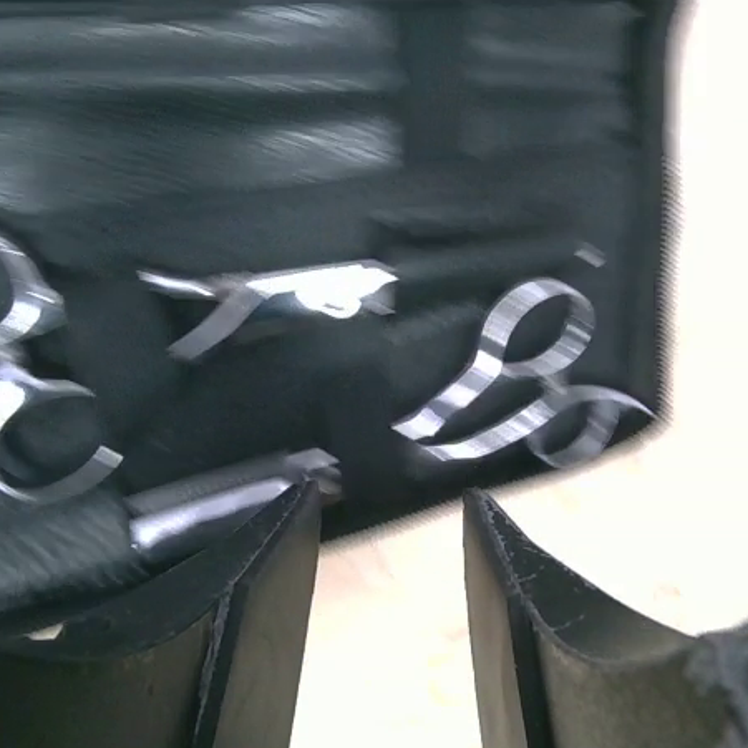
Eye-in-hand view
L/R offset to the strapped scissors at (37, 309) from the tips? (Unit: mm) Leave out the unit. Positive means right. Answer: -65
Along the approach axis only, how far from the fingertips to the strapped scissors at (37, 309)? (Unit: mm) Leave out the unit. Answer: 12
